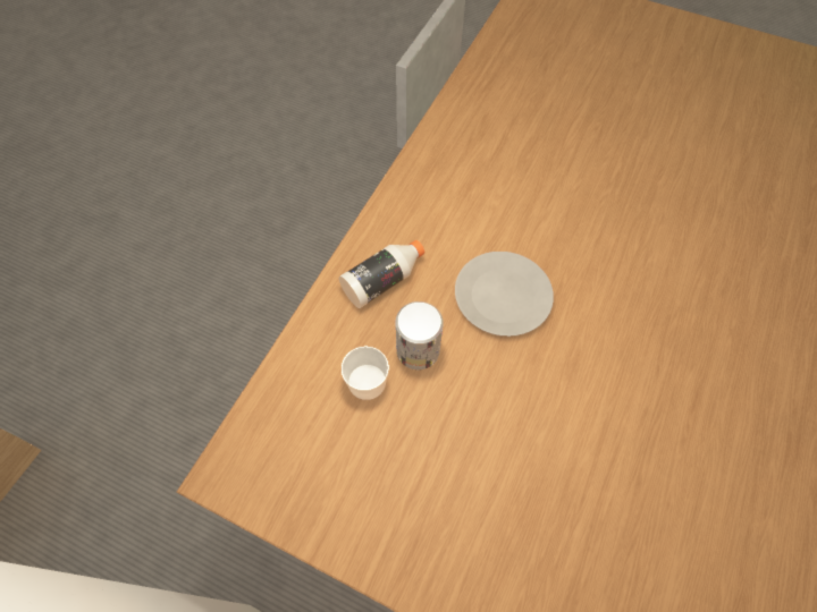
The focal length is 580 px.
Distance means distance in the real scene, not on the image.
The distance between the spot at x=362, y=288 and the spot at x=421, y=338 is 16 cm.
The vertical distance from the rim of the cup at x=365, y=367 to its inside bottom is 6 cm.
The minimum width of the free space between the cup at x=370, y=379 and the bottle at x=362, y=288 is 9 cm.
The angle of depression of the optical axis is 61 degrees.
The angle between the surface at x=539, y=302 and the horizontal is 23 degrees.
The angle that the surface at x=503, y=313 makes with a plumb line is 90 degrees.
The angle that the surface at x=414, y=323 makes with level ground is 0 degrees.
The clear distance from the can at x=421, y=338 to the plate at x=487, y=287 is 6 cm.
